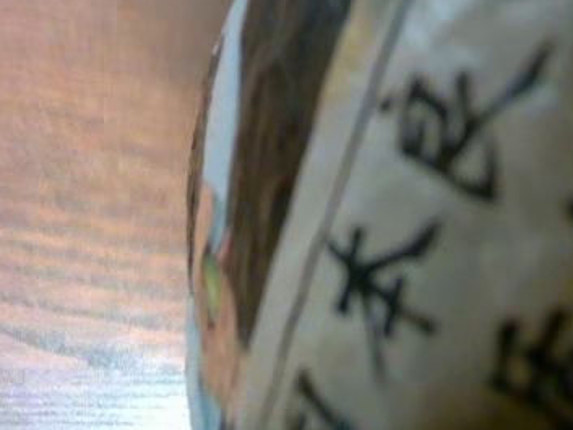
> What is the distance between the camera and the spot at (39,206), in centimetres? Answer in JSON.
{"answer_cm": 25.8}
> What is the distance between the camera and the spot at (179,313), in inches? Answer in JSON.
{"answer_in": 10.5}
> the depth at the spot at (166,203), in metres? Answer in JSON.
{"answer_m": 0.267}
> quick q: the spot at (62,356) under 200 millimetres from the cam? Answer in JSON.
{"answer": false}
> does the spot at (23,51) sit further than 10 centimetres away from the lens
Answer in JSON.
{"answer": true}
